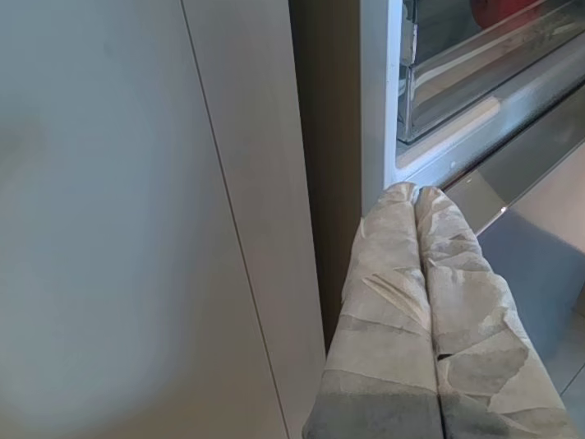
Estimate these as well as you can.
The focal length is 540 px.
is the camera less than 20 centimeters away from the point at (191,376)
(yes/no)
No
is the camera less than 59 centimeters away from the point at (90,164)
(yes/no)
Yes
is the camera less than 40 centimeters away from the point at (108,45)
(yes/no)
Yes
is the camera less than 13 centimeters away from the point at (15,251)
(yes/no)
No
